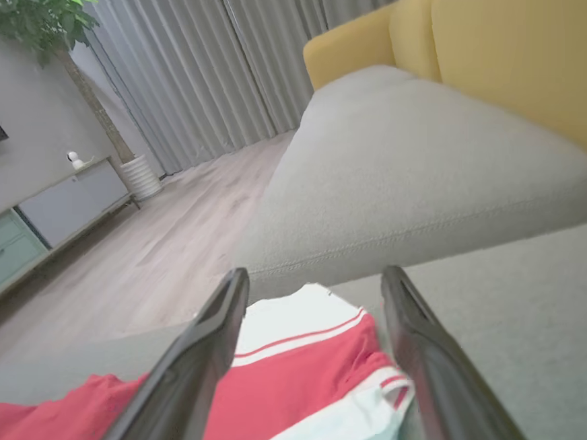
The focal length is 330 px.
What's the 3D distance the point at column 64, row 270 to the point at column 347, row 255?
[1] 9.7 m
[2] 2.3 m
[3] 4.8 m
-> 2
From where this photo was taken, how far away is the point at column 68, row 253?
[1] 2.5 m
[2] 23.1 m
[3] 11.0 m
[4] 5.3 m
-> 1
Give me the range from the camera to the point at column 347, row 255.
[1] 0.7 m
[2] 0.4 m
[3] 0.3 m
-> 2
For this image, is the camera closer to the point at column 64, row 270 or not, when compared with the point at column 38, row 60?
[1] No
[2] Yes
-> 2
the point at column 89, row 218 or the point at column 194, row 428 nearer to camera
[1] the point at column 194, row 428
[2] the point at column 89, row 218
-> 1
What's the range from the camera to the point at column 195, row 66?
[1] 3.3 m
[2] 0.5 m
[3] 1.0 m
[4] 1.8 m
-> 1
